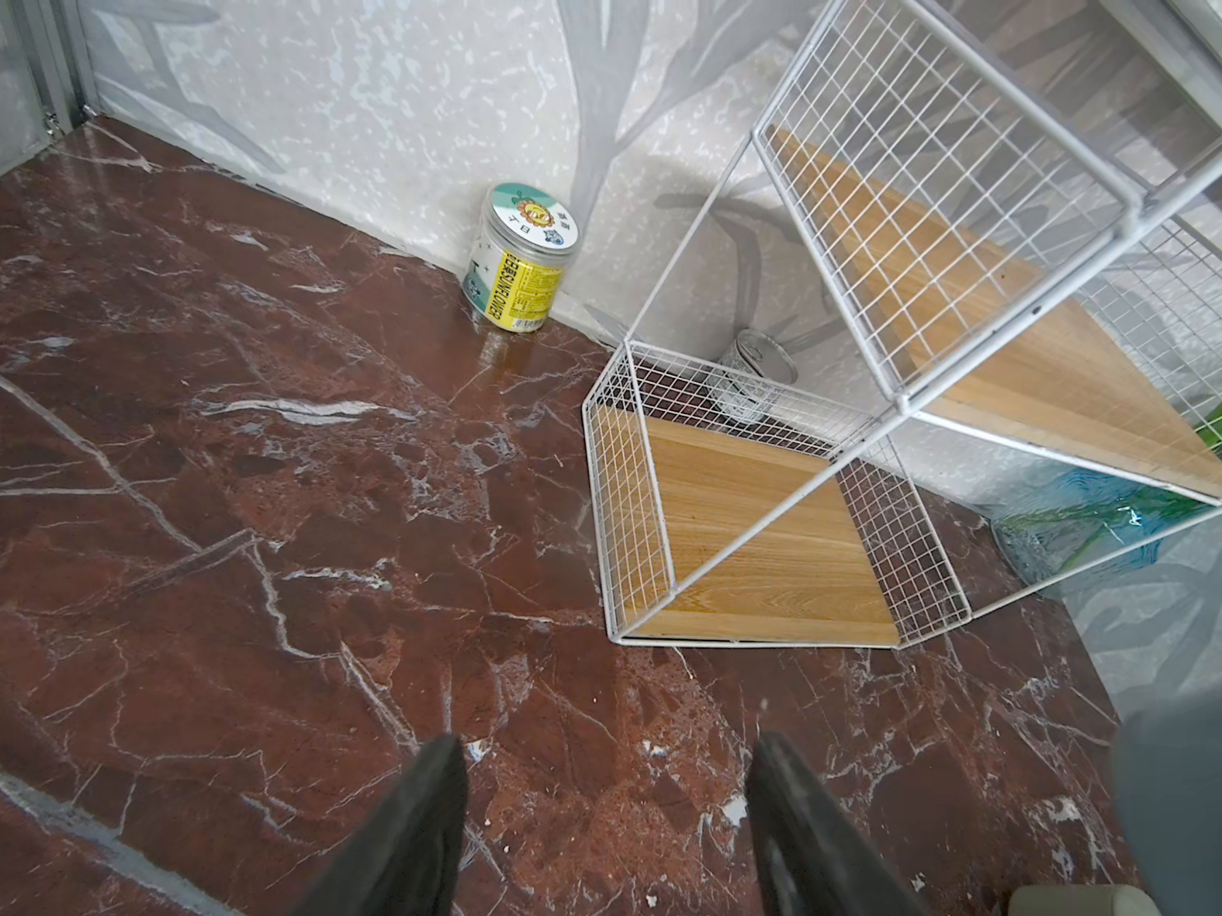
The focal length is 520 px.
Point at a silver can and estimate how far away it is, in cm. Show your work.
Position in the image: (757, 357)
Opposite edges: (719, 411), (777, 343)
Apparent size = √((777 - 719)² + (411 - 343)²) = 89 px
Physical size ≈ 9.2 cm
Depth = focal length × physical size / apparent size = 520 × 9.2 / 89 = 53.8 cm
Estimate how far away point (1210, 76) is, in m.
0.35
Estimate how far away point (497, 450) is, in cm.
40.0
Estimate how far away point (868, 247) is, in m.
0.23
